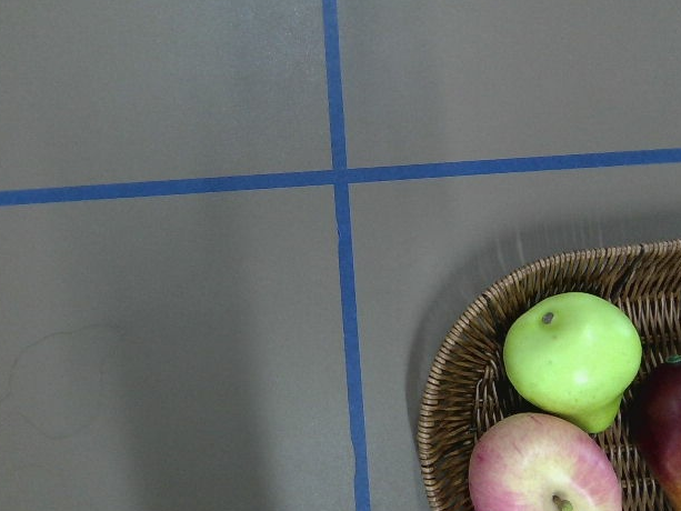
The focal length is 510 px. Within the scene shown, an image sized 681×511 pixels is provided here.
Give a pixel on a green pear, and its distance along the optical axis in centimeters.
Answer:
(572, 358), 28.8 centimeters

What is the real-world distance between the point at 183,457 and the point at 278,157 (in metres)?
0.213

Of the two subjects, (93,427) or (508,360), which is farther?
(93,427)

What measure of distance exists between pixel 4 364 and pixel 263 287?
0.180m

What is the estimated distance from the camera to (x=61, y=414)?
0.342 m

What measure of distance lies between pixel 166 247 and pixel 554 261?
0.252 m

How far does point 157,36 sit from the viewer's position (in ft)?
1.149

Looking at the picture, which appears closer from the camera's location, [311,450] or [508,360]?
[508,360]

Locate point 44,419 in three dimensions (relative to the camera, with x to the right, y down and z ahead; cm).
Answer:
(-19.8, 11.0, 34.2)

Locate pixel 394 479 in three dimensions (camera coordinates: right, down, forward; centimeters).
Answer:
(3.7, 15.3, 34.9)

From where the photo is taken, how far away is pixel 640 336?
35.2 centimetres

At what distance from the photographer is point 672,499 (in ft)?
1.007

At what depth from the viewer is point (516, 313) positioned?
0.338m

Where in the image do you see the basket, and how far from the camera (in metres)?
[444, 424], 0.325 metres

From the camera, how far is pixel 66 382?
0.343 m

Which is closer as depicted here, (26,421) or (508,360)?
(508,360)

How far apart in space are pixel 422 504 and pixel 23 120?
1.234ft

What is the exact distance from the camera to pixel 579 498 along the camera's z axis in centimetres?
27.2

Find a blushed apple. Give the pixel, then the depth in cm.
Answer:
[544,473], 27.4 cm

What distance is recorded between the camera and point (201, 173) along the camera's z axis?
1.146 feet
